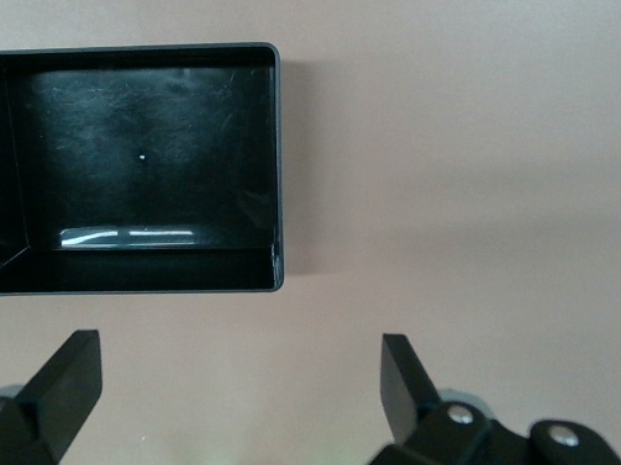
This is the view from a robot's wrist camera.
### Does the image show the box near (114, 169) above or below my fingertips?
In the image, the box near (114, 169) is above the fingertips.

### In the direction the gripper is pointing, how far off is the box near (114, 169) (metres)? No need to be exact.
About 0.40 metres along the axis.

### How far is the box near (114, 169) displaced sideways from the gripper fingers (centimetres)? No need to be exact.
17 centimetres to the left.

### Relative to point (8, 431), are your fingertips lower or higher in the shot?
In the shot, the fingertips appear higher than point (8, 431).

